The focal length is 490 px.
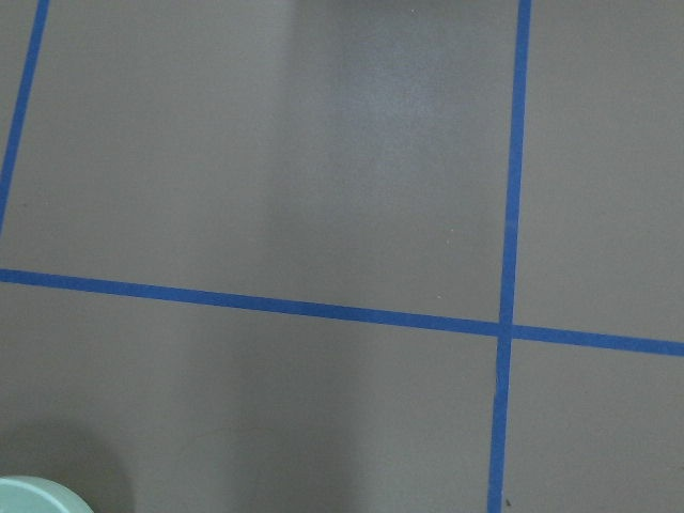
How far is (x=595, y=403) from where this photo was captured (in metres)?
0.354

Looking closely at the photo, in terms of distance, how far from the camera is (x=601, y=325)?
1.186 ft

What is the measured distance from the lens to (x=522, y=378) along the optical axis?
358mm

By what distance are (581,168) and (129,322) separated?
36.5 centimetres

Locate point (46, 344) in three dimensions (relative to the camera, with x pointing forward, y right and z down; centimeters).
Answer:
(37.6, -22.6, 6.9)

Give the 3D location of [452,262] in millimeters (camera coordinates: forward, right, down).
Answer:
(371, 83, 6)

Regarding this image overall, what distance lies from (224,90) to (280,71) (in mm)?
47

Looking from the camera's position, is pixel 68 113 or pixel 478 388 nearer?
pixel 478 388

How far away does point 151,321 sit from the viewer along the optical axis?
14.77 inches

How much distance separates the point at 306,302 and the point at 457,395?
130 mm

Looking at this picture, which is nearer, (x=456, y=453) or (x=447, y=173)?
(x=456, y=453)

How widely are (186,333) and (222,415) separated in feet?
0.217

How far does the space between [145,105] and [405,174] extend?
217 mm

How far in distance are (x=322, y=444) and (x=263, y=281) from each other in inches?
4.99

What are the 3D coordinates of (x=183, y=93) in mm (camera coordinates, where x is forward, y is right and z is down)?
(399, -129, -131)

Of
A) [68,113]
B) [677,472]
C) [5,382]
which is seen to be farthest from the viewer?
[68,113]

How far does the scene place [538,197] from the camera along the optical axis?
37.6cm

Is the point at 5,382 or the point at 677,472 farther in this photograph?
the point at 5,382

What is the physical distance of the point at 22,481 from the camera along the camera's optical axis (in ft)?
1.024

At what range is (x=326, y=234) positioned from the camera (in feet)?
1.242

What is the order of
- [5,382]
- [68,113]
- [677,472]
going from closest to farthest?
[677,472], [5,382], [68,113]

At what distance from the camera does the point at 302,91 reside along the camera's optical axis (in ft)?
1.296

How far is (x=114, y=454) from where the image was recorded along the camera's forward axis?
1.189 feet
